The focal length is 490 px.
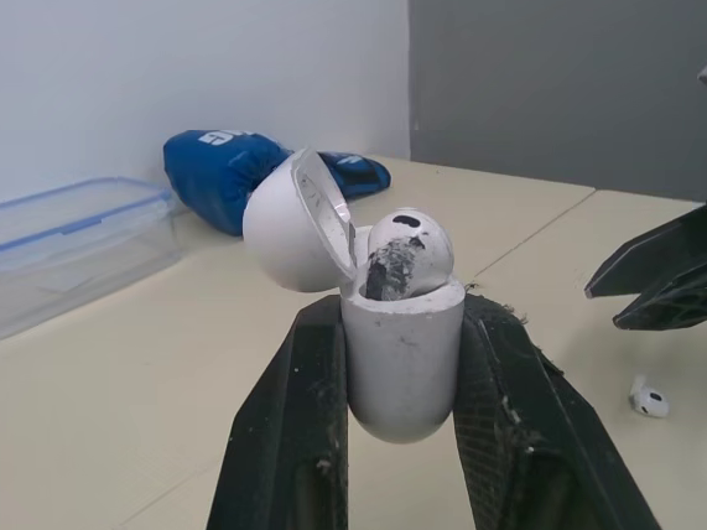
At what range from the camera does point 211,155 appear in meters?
0.54

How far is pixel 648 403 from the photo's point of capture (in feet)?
0.79

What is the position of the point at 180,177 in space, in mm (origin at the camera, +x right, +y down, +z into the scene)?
(-210, -105, 573)

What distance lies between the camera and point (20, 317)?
1.310 feet

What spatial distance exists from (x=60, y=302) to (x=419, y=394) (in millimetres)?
440

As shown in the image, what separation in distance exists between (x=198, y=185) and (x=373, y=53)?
0.47 metres

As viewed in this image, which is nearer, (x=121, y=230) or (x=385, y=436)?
(x=385, y=436)

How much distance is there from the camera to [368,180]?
682 millimetres

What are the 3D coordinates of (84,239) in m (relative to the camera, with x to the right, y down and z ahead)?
(-0.248, -0.023, 0.433)

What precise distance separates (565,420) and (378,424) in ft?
0.10

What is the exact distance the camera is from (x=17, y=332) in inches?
15.41

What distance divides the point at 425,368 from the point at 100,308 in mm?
421

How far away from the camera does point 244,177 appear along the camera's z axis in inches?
21.31

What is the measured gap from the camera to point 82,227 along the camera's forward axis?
0.43m

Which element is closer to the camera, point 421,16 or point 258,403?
point 258,403

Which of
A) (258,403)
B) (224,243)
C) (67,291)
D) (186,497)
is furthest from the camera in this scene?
(224,243)

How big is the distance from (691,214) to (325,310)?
199mm

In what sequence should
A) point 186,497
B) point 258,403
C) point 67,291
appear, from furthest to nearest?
point 67,291 > point 186,497 > point 258,403

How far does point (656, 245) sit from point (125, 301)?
412 mm

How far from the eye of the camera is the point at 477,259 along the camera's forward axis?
451 millimetres

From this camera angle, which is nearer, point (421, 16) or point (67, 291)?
point (67, 291)

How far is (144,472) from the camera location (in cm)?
24.0

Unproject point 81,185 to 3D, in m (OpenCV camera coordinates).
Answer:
(-0.318, -0.093, 0.548)
